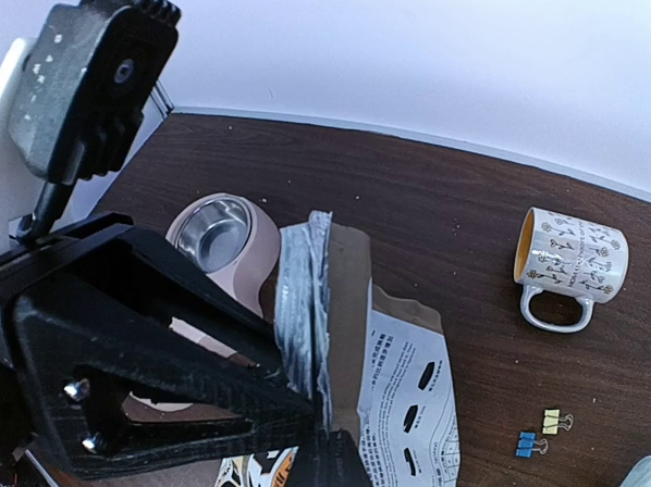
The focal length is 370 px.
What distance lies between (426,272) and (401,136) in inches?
9.64

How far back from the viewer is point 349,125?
60.0cm

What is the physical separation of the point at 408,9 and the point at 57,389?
0.510 meters

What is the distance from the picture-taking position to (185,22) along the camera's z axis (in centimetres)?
55.4

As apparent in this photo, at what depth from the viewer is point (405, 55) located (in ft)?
1.538

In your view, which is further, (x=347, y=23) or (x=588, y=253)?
(x=347, y=23)

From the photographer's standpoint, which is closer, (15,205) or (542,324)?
(15,205)

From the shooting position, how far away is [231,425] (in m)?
0.095

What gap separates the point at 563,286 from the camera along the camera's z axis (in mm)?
336

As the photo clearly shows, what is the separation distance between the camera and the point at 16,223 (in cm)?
8.5

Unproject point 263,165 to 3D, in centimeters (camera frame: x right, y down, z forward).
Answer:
(-9.9, -12.6, 58.4)

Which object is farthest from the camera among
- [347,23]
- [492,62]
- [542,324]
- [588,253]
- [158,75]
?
[347,23]

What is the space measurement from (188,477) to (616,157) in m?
0.717

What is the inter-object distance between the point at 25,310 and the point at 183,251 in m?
0.427

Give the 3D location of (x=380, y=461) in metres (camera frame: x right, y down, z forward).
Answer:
(0.028, 0.112, 0.166)

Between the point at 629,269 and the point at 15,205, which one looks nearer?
the point at 15,205

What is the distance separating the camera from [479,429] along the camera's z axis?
323 mm

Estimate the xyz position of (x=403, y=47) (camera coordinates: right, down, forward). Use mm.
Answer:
(109, -273, 457)

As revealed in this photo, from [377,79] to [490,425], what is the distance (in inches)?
19.28

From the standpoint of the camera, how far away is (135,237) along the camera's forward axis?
11.6cm

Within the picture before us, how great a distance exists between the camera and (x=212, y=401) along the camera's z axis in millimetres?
83

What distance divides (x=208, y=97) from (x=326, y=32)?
1.086 feet

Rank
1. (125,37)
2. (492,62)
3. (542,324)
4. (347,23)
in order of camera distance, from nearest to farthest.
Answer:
(125,37), (542,324), (492,62), (347,23)
